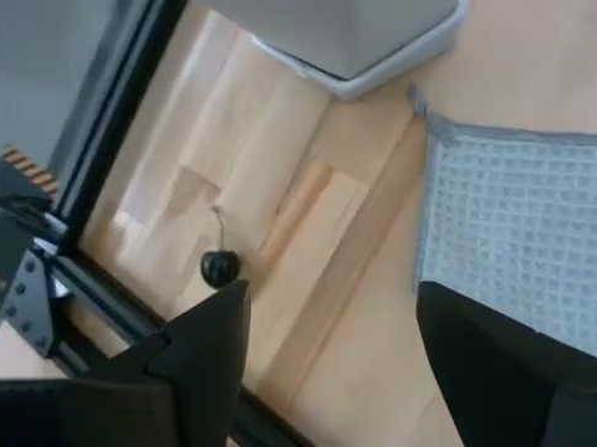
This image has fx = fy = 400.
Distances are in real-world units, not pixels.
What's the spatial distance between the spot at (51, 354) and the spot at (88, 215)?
approx. 10.7 cm
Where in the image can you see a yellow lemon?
no yellow lemon visible
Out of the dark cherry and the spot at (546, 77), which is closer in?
the spot at (546, 77)
